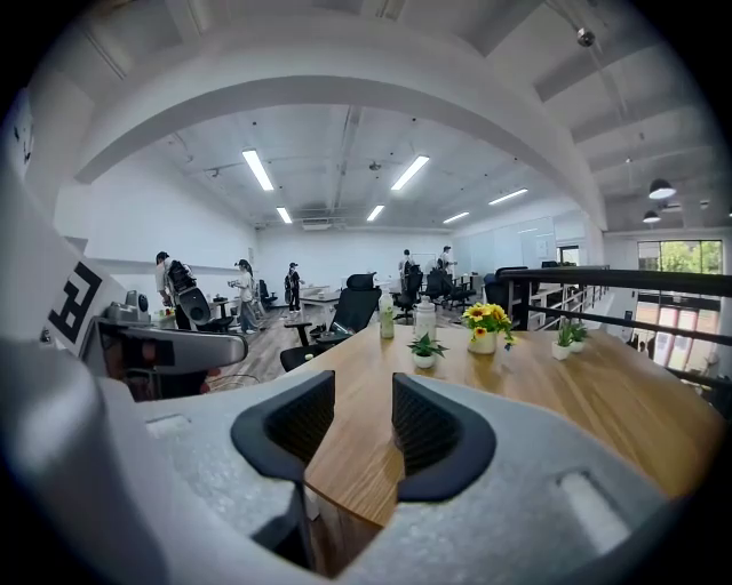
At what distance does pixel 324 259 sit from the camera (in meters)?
5.470

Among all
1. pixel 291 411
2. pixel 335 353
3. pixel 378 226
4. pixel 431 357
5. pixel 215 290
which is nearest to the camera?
pixel 291 411

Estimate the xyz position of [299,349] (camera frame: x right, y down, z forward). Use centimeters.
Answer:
(-52.9, 48.5, 133.7)

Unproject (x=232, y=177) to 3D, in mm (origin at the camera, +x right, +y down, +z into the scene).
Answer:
(-2799, -2425, 2789)

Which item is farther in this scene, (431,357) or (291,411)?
(431,357)

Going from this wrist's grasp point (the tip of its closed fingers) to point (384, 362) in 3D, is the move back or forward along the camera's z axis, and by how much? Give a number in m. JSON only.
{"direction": "forward", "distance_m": 0.436}

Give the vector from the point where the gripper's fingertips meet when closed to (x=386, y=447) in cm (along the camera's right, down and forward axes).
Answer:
(4.6, 21.9, 13.0)

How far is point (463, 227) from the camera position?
537.2 centimetres

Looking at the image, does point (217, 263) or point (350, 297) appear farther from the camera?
point (217, 263)

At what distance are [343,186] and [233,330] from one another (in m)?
4.534

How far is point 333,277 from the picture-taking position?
545.7 cm

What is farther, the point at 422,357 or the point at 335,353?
the point at 335,353

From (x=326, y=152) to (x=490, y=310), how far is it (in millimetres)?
3677

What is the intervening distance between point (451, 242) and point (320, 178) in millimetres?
4661

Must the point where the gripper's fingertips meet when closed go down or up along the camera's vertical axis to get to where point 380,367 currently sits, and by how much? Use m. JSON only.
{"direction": "down", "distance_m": 0.190}

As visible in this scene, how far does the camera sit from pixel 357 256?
5.520 m

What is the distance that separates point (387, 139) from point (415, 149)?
669 mm

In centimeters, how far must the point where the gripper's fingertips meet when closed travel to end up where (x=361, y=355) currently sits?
53.1

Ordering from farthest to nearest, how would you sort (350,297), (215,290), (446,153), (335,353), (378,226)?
(378,226)
(215,290)
(446,153)
(350,297)
(335,353)

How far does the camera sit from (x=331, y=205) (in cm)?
490.9

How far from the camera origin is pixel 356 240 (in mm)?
5537

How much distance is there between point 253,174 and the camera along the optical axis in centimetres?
292.3

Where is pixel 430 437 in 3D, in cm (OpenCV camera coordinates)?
(3.1, 6.7, 6.2)

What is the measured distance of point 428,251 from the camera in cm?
562.9

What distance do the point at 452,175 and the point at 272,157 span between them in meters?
4.167

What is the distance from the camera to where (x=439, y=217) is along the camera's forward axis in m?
5.752

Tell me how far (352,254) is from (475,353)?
5243 mm
